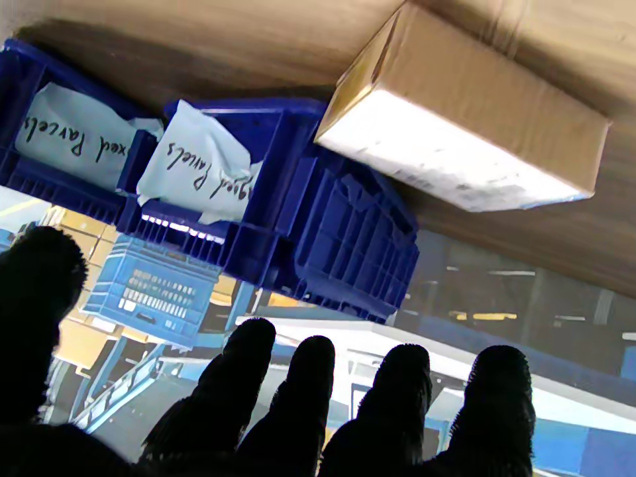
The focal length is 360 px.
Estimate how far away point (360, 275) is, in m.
0.319
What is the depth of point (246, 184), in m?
0.279
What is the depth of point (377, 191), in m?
0.308
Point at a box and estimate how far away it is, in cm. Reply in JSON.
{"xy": [462, 132], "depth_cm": 16.4}
